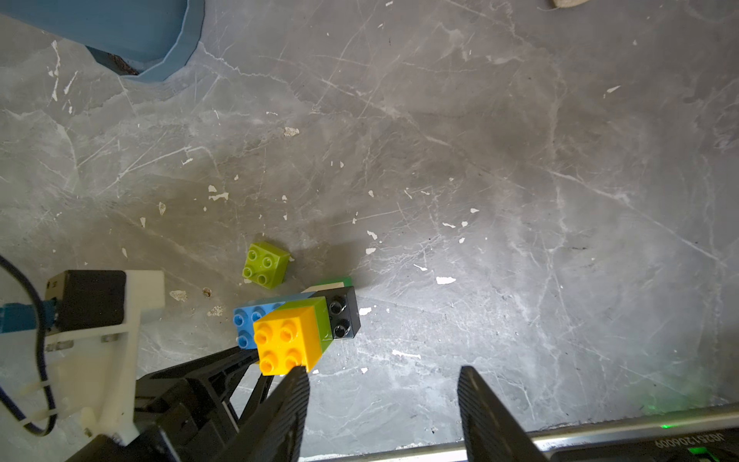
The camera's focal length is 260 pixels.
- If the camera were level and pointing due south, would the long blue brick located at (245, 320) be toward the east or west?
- East.
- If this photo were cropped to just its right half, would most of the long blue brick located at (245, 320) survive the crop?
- No.
